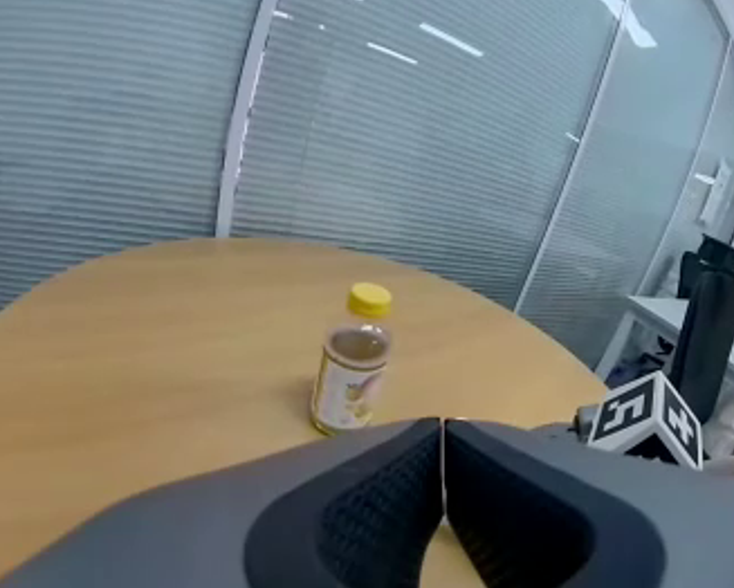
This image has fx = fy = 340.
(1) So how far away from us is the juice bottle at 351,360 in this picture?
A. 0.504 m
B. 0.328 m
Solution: B
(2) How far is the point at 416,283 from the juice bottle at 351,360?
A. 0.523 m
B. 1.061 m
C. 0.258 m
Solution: A
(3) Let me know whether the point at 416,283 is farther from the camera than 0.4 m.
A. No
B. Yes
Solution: B
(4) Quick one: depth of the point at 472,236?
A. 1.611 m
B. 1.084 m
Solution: B
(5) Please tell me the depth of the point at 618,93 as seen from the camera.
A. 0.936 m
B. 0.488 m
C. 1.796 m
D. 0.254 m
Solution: A
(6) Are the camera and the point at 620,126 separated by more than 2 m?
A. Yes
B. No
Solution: B
